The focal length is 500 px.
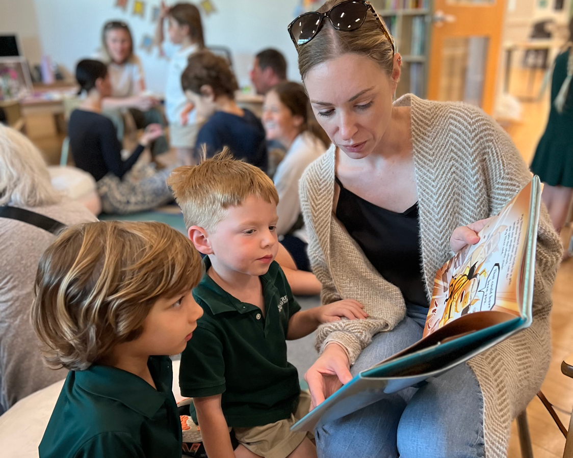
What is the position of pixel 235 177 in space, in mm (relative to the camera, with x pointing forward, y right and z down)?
(962, -99, -100)

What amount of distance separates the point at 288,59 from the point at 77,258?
489cm

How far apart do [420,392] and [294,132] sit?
1.77m

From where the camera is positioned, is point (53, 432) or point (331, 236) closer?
point (53, 432)

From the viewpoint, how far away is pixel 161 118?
4820 millimetres

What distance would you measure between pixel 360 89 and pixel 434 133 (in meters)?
0.22

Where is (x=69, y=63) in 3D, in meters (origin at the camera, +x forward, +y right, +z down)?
(5.56, -2.42, -1.85)

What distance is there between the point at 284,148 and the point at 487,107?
1873mm

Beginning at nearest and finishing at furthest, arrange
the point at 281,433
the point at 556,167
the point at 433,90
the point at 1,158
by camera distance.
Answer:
1. the point at 281,433
2. the point at 1,158
3. the point at 556,167
4. the point at 433,90

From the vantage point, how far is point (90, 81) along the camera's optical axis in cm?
343

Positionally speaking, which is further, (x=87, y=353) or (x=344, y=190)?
(x=344, y=190)

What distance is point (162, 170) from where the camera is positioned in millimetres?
3965

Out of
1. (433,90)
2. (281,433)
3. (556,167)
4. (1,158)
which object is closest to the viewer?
(281,433)

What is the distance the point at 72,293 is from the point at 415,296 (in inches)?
29.8

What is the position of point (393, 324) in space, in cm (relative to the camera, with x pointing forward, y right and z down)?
(111, 24, 21)

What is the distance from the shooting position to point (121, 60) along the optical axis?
14.1 feet

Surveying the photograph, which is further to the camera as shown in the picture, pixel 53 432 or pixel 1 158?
pixel 1 158

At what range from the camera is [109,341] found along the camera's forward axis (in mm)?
795

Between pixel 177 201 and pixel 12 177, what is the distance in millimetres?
554

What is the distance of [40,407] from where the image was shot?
3.91 feet

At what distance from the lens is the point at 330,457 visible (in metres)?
0.93

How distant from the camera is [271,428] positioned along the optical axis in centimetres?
105

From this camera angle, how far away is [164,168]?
171 inches
